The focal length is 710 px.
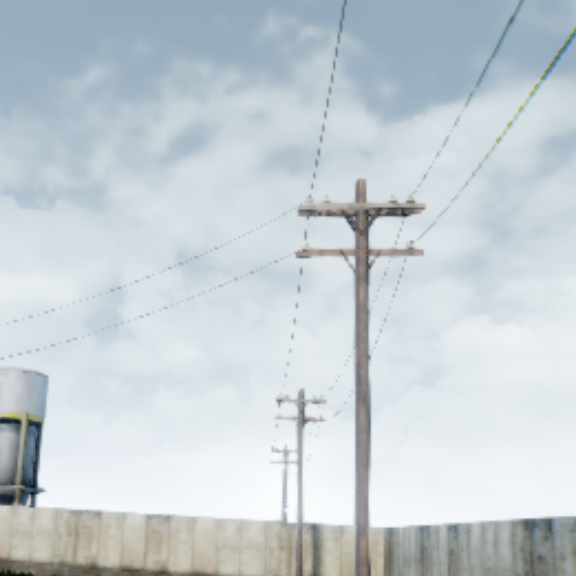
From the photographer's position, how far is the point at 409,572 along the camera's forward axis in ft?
96.1

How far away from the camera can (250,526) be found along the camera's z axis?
35.0 m

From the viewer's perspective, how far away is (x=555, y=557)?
15.7m

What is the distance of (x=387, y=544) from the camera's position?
34.4 metres

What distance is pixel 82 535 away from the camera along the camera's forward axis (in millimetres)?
34332

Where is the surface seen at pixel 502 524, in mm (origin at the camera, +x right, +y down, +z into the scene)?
(5260, 6125, 18938)

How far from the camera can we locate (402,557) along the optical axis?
30.7 metres

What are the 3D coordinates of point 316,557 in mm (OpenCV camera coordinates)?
(1304, 13436, 34701)

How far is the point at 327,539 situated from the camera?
35028 mm

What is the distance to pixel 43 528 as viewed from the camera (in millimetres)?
34320

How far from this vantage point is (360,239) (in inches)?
566
